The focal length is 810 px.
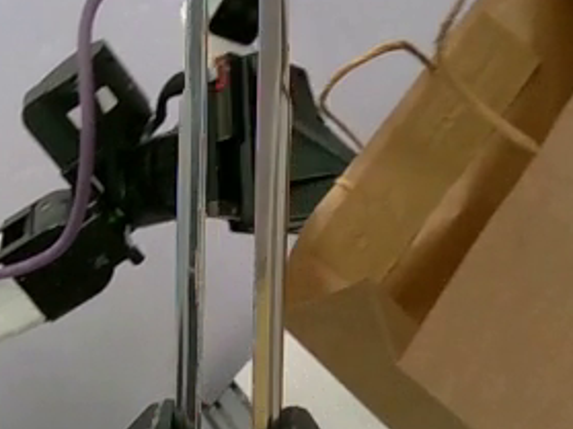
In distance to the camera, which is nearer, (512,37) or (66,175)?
(512,37)

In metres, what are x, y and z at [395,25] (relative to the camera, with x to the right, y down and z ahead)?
(0.126, -0.216, 0.974)

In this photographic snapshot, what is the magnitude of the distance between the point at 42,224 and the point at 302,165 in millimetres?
182

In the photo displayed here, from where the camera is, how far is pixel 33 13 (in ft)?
2.65

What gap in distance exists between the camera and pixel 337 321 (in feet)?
1.09

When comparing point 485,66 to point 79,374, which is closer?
point 485,66

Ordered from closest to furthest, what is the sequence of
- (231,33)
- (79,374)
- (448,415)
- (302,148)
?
(448,415), (302,148), (231,33), (79,374)

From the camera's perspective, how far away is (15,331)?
536 mm

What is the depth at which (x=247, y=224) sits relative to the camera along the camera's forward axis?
18.07 inches

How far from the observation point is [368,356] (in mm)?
327

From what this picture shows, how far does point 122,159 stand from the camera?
0.51m

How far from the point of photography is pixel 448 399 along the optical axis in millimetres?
280

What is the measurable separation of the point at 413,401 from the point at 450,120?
0.17 meters

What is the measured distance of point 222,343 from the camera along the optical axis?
96.7 cm

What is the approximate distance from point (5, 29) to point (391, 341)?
636mm

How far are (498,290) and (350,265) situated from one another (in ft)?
0.40

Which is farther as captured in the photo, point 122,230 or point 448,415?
point 122,230

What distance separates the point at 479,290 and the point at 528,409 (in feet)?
0.17

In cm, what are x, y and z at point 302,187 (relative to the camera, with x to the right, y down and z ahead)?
(0.9, -1.4, 45.3)

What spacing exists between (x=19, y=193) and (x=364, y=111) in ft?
1.34

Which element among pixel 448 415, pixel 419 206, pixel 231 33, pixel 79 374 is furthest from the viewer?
pixel 79 374

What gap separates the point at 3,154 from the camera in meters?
0.82

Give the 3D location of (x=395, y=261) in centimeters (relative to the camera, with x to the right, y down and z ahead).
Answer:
(5.5, 2.5, 41.2)
